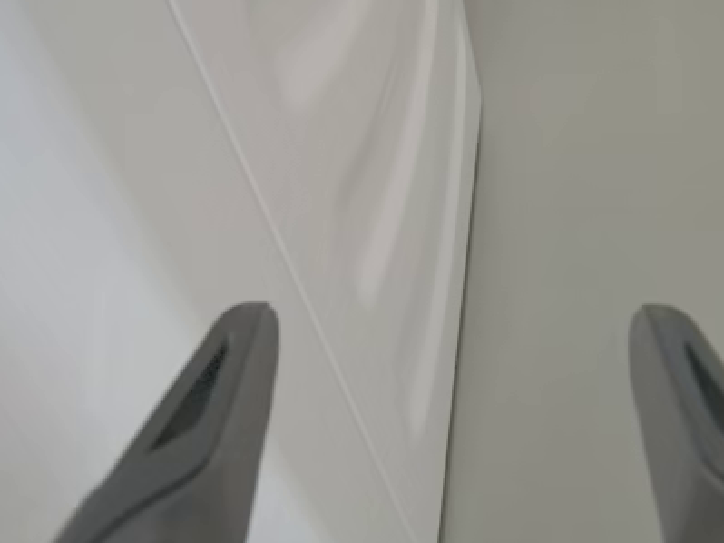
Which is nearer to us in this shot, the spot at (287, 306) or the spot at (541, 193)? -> the spot at (287, 306)
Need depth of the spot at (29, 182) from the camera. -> 19.9 centimeters
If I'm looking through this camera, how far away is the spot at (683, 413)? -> 8.8 centimeters
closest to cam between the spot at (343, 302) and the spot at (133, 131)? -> the spot at (133, 131)
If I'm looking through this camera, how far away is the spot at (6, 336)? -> 24.2 centimeters
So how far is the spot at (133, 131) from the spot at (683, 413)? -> 14.9 centimeters
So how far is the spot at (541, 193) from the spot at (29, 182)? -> 50.0 centimeters
